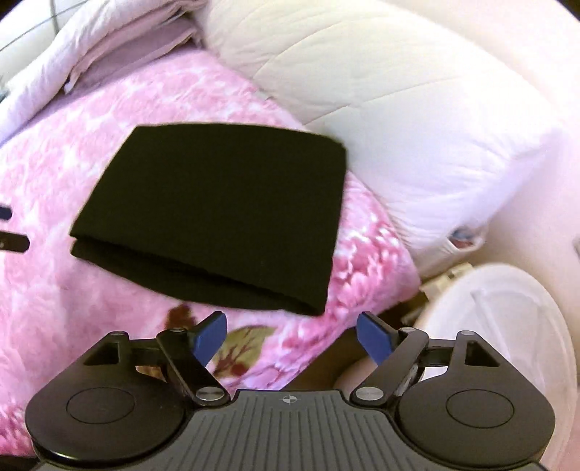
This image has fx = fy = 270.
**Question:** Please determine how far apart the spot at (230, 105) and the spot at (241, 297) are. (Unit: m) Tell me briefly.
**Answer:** 0.407 m or so.

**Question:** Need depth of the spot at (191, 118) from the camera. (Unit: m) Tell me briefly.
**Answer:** 0.458 m from the camera.

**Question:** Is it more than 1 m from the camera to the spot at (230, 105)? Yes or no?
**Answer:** No.

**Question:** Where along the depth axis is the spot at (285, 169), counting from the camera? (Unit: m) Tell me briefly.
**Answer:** Depth: 0.333 m.

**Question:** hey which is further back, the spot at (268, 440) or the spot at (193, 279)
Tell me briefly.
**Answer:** Looks like the spot at (193, 279).

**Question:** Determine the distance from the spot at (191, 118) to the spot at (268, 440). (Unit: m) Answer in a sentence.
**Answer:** The distance is about 0.537 m.

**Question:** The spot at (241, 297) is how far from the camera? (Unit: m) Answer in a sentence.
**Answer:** The depth is 0.275 m.

